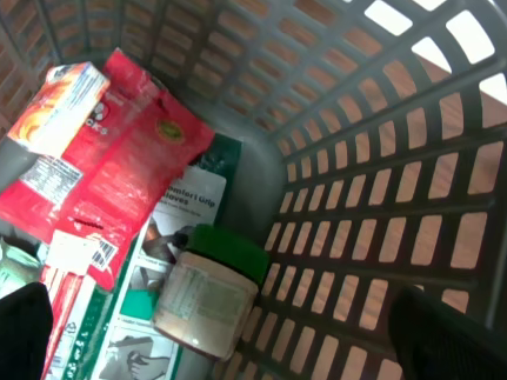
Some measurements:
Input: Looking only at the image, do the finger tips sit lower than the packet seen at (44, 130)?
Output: yes
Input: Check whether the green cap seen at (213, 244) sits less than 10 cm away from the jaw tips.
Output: no
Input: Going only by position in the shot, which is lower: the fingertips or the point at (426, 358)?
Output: the point at (426, 358)
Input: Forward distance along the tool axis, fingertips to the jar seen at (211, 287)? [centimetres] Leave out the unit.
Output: 13
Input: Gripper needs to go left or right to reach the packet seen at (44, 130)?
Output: left
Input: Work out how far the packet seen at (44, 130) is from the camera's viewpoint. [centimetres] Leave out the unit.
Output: 27
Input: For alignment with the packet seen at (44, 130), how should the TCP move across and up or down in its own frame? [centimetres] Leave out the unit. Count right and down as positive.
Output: -12, 2
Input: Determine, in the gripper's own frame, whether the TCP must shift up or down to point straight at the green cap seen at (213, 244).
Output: down
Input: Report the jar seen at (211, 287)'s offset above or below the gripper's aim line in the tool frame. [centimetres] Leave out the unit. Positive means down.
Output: 12
